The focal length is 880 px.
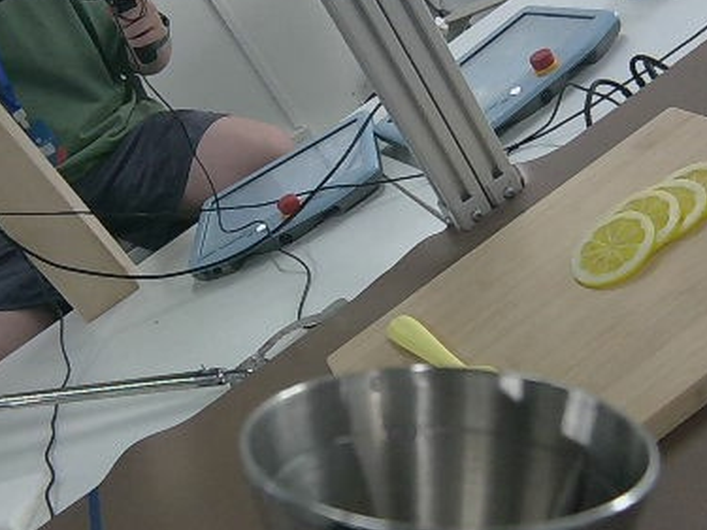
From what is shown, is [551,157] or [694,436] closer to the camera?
[694,436]

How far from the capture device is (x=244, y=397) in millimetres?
703

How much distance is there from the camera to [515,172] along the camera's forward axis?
71.4 cm

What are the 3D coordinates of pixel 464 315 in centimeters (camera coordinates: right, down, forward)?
(7.6, 3.5, 60.0)

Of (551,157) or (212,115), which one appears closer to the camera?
(551,157)

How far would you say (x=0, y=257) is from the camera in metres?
1.492

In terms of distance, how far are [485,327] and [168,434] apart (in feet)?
0.951

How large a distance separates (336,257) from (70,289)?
1.475 feet

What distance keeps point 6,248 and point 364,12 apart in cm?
107.7

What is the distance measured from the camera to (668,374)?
0.467m

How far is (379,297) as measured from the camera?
705 mm

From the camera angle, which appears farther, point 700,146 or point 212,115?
point 212,115

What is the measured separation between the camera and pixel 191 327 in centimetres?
110.3

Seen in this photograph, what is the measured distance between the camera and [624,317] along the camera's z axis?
0.518 m

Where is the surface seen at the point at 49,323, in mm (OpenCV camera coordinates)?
(-504, 97, 1461)

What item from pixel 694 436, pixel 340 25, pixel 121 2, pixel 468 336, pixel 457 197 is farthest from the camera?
pixel 121 2

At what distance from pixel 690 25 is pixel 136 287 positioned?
830 millimetres

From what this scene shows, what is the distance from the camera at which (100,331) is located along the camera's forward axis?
1246mm

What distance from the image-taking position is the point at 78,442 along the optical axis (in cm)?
102.4

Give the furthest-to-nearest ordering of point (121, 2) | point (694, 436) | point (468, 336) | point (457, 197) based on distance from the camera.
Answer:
point (121, 2) > point (457, 197) > point (468, 336) > point (694, 436)

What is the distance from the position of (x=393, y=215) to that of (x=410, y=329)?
17.80 inches

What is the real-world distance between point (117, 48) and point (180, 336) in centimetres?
78.1

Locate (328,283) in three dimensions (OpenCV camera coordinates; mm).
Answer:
(-28, 22, 1004)
